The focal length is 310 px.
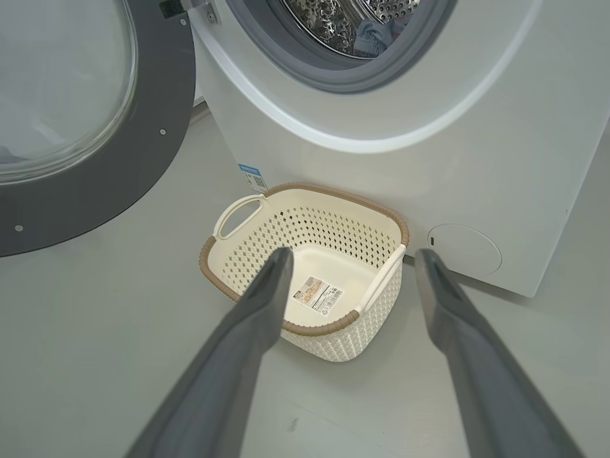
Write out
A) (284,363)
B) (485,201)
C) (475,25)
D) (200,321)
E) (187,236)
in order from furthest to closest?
(187,236) → (200,321) → (284,363) → (485,201) → (475,25)

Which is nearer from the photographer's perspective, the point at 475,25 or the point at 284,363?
the point at 475,25

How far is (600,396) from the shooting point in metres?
0.322

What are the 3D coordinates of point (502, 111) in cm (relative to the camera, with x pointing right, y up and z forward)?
(19.3, 11.6, 29.4)

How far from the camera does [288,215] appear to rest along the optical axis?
588 mm

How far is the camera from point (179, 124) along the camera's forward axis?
49.4 cm

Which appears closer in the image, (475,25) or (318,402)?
(475,25)

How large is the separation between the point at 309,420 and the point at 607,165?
0.772 metres

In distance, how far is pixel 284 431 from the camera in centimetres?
39.8

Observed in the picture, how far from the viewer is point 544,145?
28.8cm

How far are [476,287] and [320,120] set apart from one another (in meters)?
0.357

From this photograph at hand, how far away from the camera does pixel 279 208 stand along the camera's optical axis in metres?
0.578

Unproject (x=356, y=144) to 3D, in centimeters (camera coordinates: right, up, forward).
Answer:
(7.3, 11.8, 44.6)

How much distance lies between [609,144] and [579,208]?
0.832 ft

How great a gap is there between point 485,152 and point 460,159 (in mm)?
29

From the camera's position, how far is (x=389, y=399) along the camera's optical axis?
39.3 centimetres

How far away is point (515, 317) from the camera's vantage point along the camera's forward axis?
424mm
